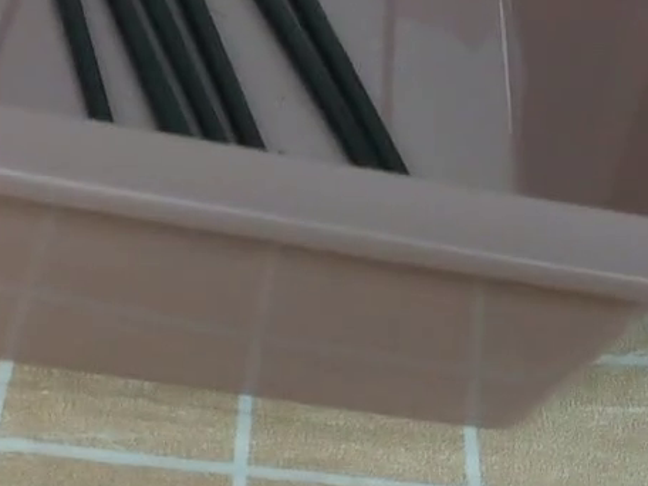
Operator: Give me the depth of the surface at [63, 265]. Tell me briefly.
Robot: That's 8.7 inches.
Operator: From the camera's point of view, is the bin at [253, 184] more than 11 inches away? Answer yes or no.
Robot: No.
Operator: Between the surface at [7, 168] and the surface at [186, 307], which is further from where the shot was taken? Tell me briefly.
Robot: The surface at [186, 307] sits farther back.
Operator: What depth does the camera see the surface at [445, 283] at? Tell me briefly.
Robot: Approximately 8.3 inches.
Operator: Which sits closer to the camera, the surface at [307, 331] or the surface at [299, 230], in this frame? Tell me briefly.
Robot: The surface at [299, 230] is closer.
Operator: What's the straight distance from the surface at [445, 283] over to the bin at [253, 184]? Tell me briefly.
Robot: They're about 1.7 inches apart.
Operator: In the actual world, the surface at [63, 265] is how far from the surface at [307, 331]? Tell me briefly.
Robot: Roughly 1.8 inches in a straight line.
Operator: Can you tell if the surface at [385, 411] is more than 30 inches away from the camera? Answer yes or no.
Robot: No.
